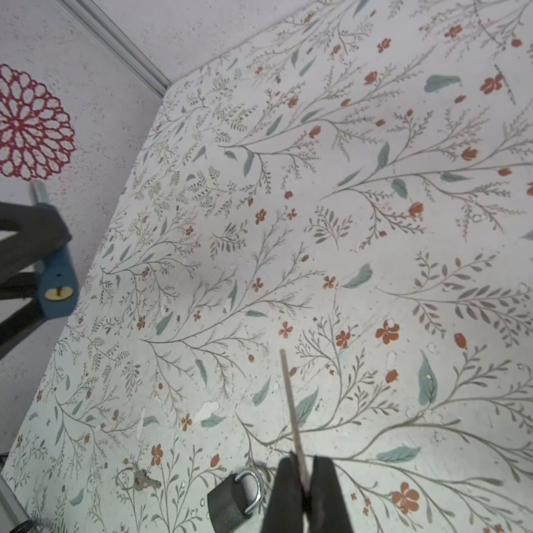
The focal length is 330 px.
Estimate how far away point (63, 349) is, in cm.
52.6
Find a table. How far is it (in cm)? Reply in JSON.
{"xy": [504, 307], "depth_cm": 20.2}
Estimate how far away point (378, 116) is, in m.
0.320
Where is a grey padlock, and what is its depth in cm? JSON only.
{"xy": [232, 505], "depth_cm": 24.4}
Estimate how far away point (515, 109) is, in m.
0.243
